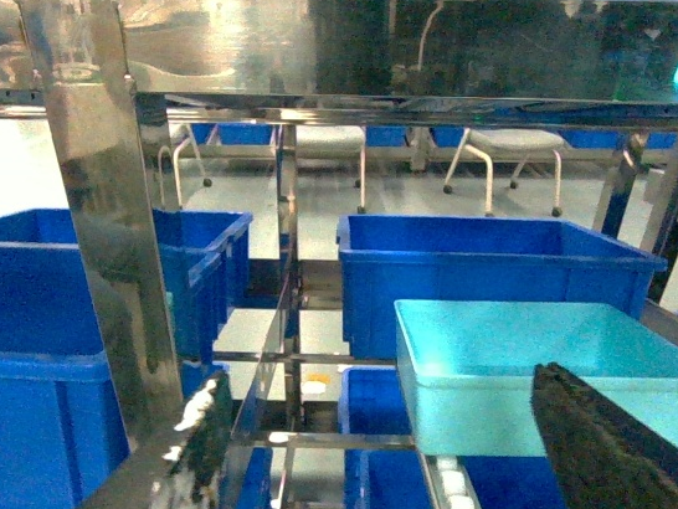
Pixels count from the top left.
<question>Depth of pixel x=656, y=246 from the viewer? A rough figure will do. Don't use digits.</question>
<answer>Nine hundred ninety-two millimetres.</answer>
<question>i need the depth for pixel x=133, y=399
A rough figure will do. Don't use digits.</question>
<answer>Two hundred seventy-one millimetres.</answer>
<question>Pixel x=77, y=132 — depth? A rough figure will do. Don't use digits.</question>
<answer>Two hundred two millimetres.</answer>
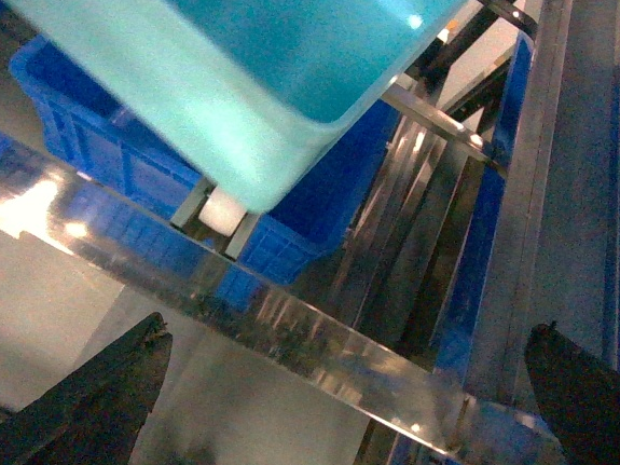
<question>Depth of pixel x=524, y=19 from the viewer? A rough figure will do. Don't use digits.</question>
<answer>Four hundred eighty-two millimetres.</answer>
<question>i need the depth for pixel x=588, y=285
A rough figure will do. Don't use digits.</question>
<answer>Two hundred fifty-five millimetres.</answer>
<question>Pixel x=101, y=366 — depth? A rough figure will do. Don't use digits.</question>
<answer>Eighty millimetres.</answer>
